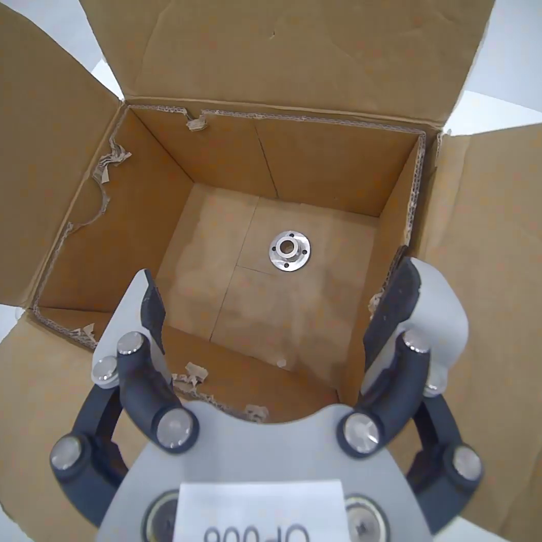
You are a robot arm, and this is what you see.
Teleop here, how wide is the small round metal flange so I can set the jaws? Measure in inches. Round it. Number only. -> 2
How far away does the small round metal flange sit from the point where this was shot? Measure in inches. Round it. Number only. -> 13
